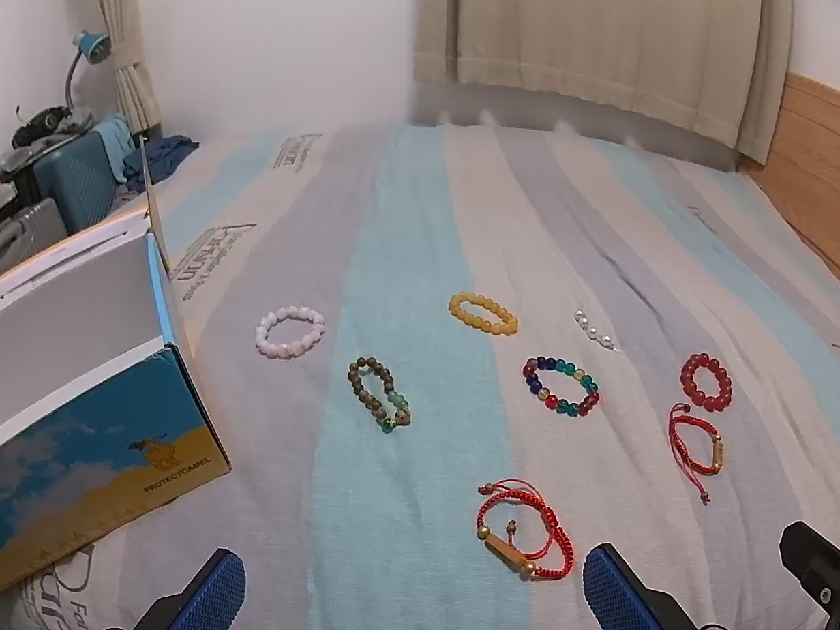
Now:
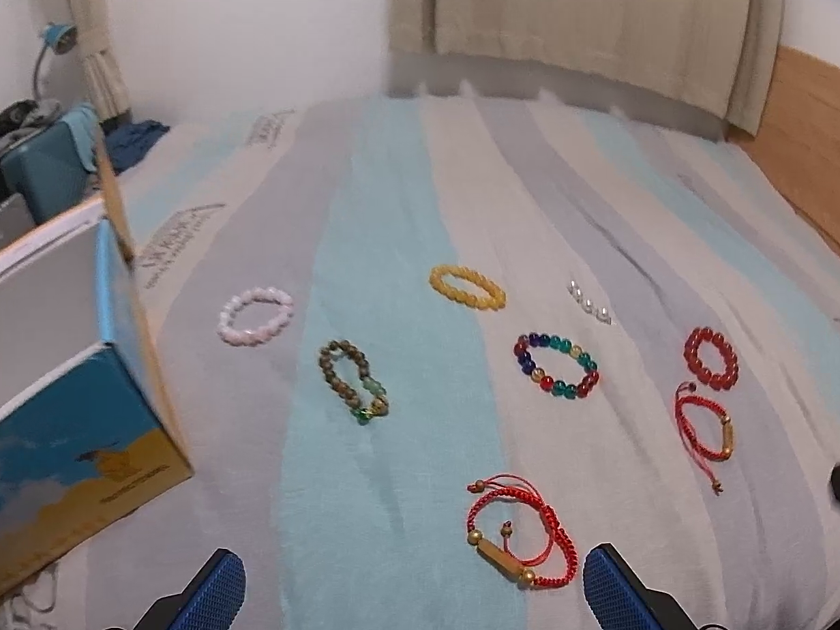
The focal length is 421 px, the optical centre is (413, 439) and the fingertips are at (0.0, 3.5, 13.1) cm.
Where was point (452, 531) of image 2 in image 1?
[464, 526]
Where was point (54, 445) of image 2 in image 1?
[109, 432]
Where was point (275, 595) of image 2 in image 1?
[303, 579]
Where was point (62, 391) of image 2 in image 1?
[123, 384]
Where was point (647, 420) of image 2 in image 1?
[644, 435]
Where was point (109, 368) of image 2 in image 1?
[170, 367]
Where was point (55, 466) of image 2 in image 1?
[107, 451]
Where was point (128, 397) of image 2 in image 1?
[184, 395]
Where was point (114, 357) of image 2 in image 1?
[174, 358]
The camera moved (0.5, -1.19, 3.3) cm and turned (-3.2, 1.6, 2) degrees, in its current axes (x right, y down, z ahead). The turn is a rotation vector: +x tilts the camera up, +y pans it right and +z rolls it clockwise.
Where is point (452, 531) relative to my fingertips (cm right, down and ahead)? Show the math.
Same point in image 1: (464, 526)
Lens distortion: small
Without the rotation = (464, 526) rotated by (3.2, -1.6, -2) degrees = (454, 500)
Shift in y = 500 - 531 = -31 px
Pixels from centre = 500 - 439 = 61 px
Depth = (focal length * move down - pixels from centre * move ahead) / shift = (421 * (-1.19) - 61 * 3.3) / (-31) = (-500.99 - 201.3) / (-31) = -702.29 / (-31) = 22.7 cm
Right of the camera = (x - centre x) * depth / focal length = (452 - 413) * 22.7 / 421 = 2.1 cm
Down from the camera = (y - centre y) * depth / focal length = (531 - 439) * 22.7 / 421 = 5.0 cm
From the fingertips = (right, down, depth) - fingertips = (2.1, 5.0, 22.7) - (0.0, 3.5, 13.1) = (2.1, 1.5, 9.6) cm
Would the fingertips close on that exact spot? no
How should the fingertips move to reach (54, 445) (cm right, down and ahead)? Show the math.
Same point in image 1: (109, 432)
Lens distortion: too large to triangulate
Estimated depth: about 16.0 cm
Right of the camera: about -18.9 cm
Down from the camera: about 0.3 cm
From the fingertips = (right, down, depth) - fingertips = (-18.9, 0.3, 16.0) - (0.0, 3.5, 13.1) = (-18.9, -3.2, 2.9) cm
Would the fingertips close on that exact spot? no
